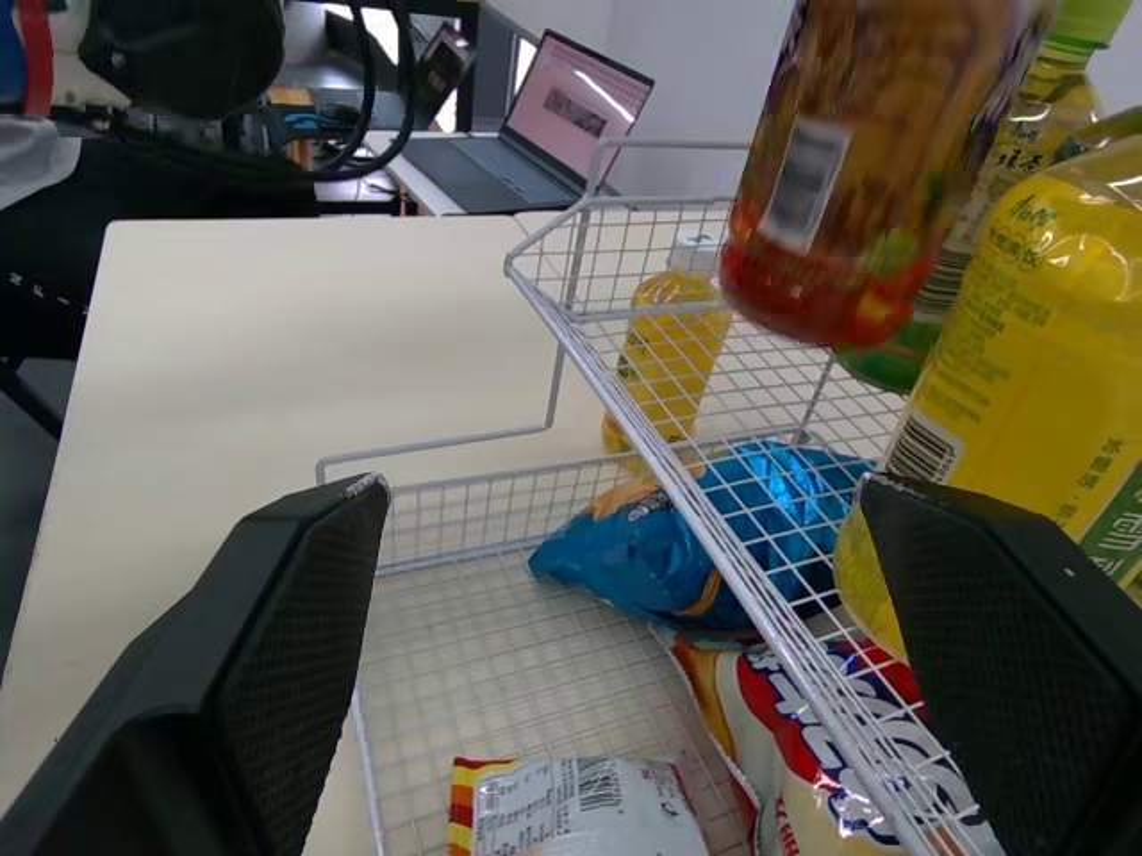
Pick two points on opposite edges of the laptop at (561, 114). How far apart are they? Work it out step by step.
Actual size ≈ 34.8 cm
Edge pixels: (455, 200), (622, 66)
Size in the image = √((622 - 455)² + (200 - 66)²) = 214 px
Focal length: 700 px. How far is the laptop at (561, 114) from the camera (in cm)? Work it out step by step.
Depth = focal length · actual size / size in the image = 700 · 34.8 / 214 = 113.8 cm
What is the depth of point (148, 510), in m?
0.371
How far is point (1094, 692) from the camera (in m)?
0.060
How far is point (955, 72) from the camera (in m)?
0.169
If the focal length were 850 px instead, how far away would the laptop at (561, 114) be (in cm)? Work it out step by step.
Depth = focal length · actual size / size in the image = 850 · 34.8 / 214 = 138.2 cm
